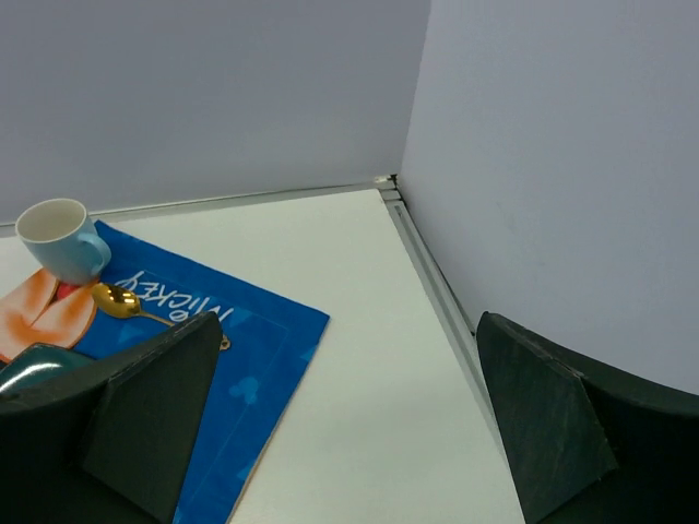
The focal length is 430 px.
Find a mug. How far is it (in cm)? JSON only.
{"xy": [57, 229], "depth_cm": 57.7}
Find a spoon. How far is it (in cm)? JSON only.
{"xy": [120, 302], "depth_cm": 56.8}
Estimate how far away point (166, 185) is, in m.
0.706
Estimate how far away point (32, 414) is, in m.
0.063
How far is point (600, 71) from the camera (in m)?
0.352
